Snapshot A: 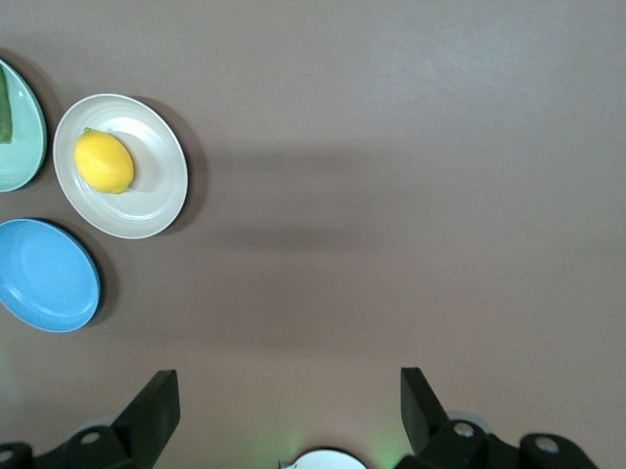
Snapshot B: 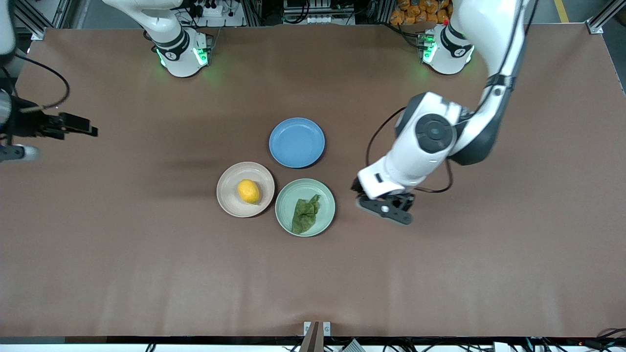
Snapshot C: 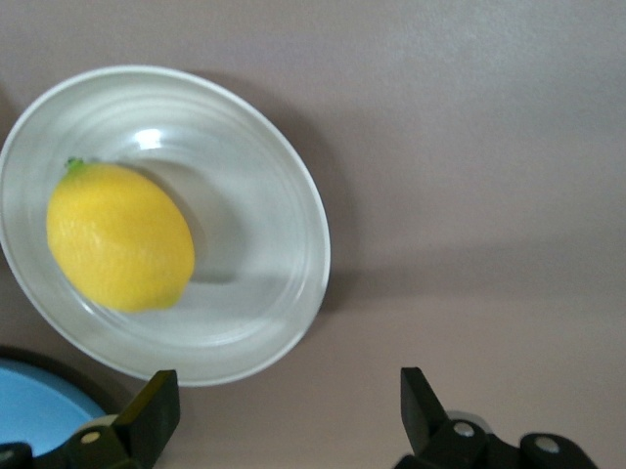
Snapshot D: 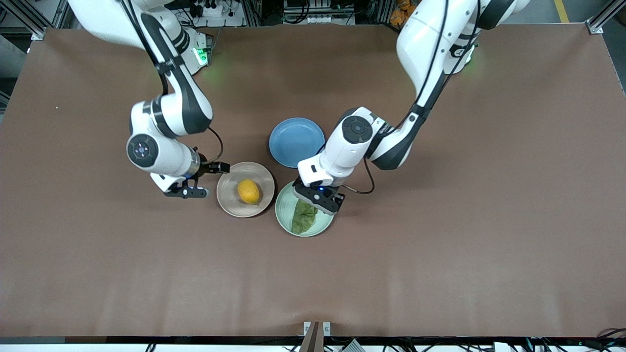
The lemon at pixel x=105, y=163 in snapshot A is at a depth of 482 mm.
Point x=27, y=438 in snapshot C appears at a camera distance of 313 mm.
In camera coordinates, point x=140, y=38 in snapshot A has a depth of 478 mm.
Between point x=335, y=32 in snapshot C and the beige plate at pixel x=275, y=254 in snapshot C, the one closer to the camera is point x=335, y=32 in snapshot C.
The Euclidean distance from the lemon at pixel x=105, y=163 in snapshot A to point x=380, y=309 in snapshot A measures 418 mm.
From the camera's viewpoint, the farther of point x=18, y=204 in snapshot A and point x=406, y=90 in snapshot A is point x=18, y=204 in snapshot A.
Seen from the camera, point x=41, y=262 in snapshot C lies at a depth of 248 mm.
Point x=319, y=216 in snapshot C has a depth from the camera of 219 mm.
